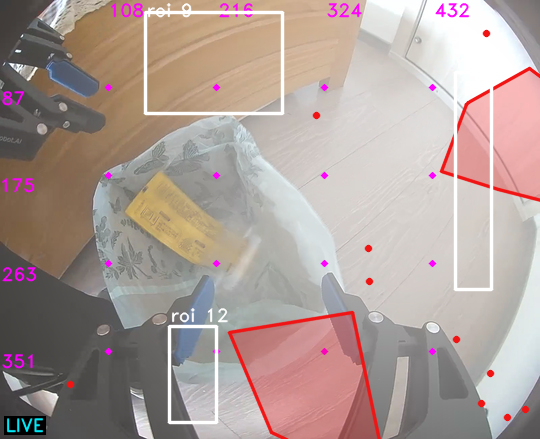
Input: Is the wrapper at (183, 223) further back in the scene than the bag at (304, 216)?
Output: Yes
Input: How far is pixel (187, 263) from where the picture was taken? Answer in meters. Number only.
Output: 0.329
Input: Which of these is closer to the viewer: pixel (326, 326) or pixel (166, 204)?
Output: pixel (326, 326)
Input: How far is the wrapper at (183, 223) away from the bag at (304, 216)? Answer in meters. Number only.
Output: 0.199
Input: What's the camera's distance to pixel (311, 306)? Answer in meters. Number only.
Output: 0.191
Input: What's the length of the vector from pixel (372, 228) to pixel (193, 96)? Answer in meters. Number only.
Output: 0.405
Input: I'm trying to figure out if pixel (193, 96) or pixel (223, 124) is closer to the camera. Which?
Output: pixel (223, 124)
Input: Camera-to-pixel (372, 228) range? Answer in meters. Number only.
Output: 0.380
